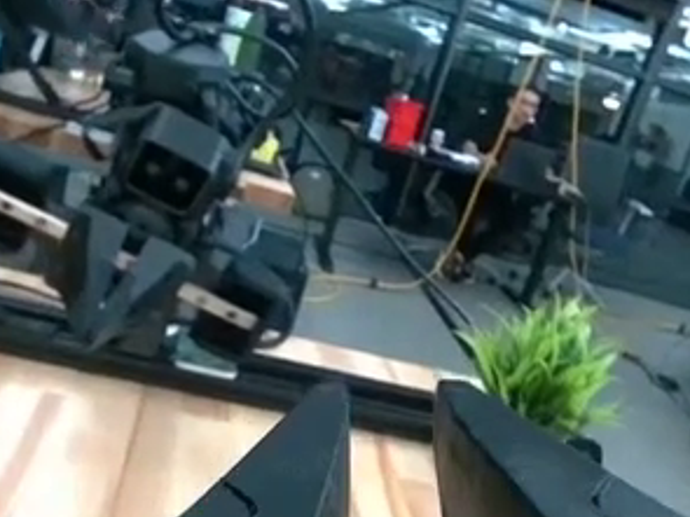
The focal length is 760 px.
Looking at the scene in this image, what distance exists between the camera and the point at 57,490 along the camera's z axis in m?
0.46

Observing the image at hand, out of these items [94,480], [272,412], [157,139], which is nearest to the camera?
[157,139]

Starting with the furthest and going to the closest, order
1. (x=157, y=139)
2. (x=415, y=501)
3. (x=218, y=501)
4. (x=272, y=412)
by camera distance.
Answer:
(x=272, y=412)
(x=415, y=501)
(x=157, y=139)
(x=218, y=501)

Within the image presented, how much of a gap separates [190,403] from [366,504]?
16.7cm

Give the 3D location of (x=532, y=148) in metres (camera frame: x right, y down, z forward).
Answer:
(1.139, -0.667, 4.670)

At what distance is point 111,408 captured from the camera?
569mm

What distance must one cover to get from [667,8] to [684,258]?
1618 mm

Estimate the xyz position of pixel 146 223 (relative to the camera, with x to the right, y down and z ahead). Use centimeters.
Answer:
(-11.5, -2.0, 43.9)

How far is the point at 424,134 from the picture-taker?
4.57m

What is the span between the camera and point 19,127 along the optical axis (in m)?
1.57

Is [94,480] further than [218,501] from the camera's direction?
Yes

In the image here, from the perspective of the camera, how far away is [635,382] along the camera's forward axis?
402.5cm

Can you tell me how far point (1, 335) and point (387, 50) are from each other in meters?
4.15

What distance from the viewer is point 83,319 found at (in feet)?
1.27

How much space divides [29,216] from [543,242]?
459.2cm

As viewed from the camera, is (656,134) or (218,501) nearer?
(218,501)

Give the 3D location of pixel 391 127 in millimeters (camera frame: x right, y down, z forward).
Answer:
(273, -768, 4522)

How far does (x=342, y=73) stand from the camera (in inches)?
177.78

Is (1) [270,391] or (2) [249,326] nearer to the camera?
(2) [249,326]

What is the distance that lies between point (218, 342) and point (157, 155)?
12.1cm

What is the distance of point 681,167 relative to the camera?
4.99 meters

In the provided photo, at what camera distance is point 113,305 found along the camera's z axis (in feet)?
1.32

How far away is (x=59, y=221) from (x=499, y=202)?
14.742 feet
